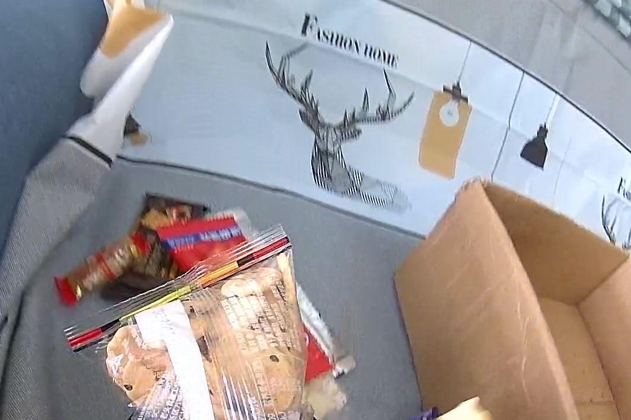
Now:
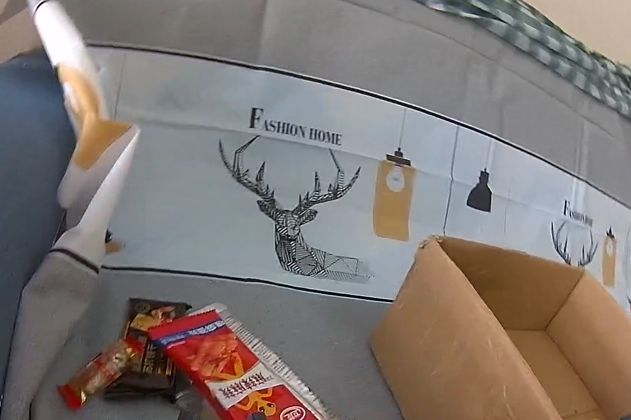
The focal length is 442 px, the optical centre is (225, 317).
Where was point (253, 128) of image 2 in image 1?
[304, 36]
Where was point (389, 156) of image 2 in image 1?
[446, 88]
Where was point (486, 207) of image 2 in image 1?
[540, 163]
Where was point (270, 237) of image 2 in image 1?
[307, 149]
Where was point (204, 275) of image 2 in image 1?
[230, 179]
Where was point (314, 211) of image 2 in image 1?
[358, 130]
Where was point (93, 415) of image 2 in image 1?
[87, 313]
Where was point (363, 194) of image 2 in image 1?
[412, 121]
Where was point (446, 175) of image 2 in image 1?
[504, 120]
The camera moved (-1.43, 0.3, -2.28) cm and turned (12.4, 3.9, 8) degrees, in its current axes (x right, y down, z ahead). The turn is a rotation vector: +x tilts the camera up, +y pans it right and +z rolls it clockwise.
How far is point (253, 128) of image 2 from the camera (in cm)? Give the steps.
Same point in image 1: (304, 36)
Lens distortion: too large to triangulate
Estimated depth ≈ 51.9 cm
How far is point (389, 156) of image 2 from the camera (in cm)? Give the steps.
Same point in image 1: (446, 88)
Lens distortion: too large to triangulate
Estimated depth ≈ 55.4 cm
